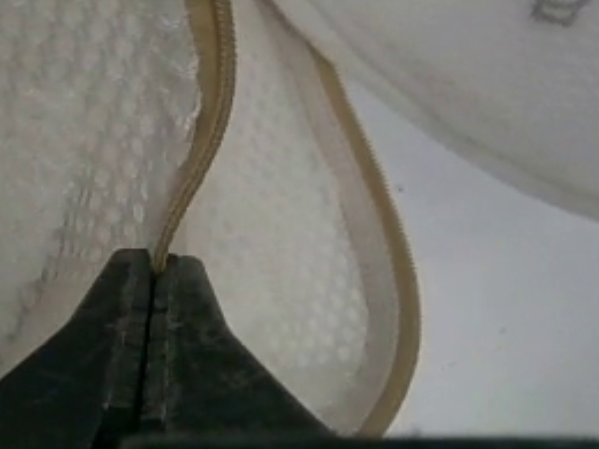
Prompt: How far away from the viewer does the spot at (542, 360) sit? Tell me briefly.
Response: About 14.4 in.

Prompt: Find the depth of the spot at (14, 93). Tell me briefly.
Response: It's about 6.7 in away.

Prompt: How far off is the spot at (116, 270) from whoever took this picture? Tell me briefly.
Response: It's about 5.2 in away.

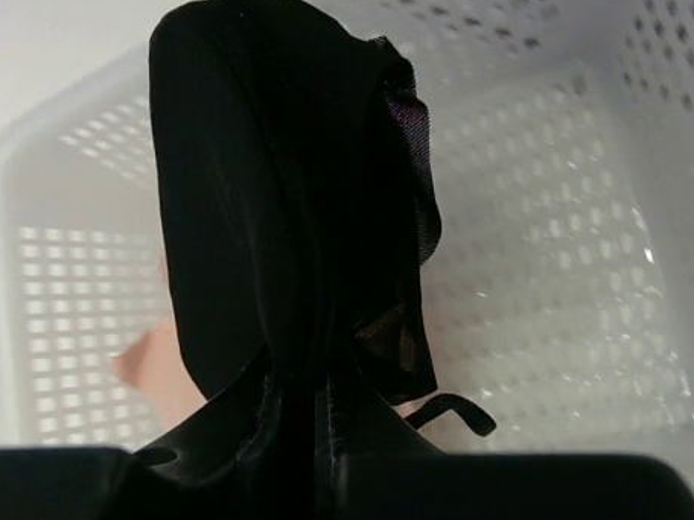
Prompt: How far away from the viewer does the spot at (594, 199) sit? Tell me briefly.
Response: About 11.1 in.

Prompt: Find the depth of the spot at (114, 494). Tell me briefly.
Response: It's about 1.3 in away.

Prompt: How far off is the spot at (420, 157) from whoever took this picture? Tell me briefly.
Response: It's about 5.4 in away.

